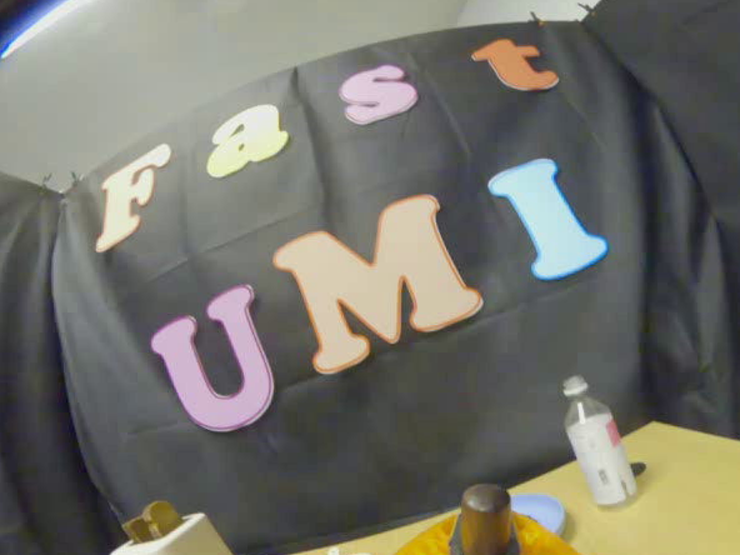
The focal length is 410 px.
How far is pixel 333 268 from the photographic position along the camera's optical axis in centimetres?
86.2

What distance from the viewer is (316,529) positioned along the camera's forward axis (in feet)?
2.335

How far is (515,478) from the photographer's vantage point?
25.28 inches

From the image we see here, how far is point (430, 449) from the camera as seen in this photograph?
27.95 inches

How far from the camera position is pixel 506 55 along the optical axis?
957 millimetres

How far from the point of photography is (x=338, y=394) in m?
0.784

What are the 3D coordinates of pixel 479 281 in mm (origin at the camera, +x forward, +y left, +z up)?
(789, -214, -8)

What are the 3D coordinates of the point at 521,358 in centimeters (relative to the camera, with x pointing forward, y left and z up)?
(71.3, -28.2, -17.0)

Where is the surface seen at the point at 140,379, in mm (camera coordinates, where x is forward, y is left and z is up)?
(888, 596, -240)

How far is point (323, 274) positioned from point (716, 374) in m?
0.837

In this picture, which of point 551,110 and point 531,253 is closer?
point 531,253

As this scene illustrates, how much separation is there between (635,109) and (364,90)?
68.5 cm

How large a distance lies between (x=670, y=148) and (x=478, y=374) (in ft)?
2.417

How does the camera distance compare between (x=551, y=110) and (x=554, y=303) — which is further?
(x=551, y=110)

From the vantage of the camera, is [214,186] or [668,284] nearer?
[668,284]

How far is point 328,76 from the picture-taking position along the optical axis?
107.1cm

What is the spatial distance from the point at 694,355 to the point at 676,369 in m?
0.052

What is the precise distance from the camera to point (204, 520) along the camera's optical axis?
0.519m

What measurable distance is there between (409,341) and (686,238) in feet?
2.043

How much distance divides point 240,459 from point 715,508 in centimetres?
86.5

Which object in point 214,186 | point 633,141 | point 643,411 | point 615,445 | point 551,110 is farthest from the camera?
point 214,186

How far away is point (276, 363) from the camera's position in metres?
0.829

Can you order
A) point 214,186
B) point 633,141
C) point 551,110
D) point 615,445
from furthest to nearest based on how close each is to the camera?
1. point 214,186
2. point 551,110
3. point 633,141
4. point 615,445
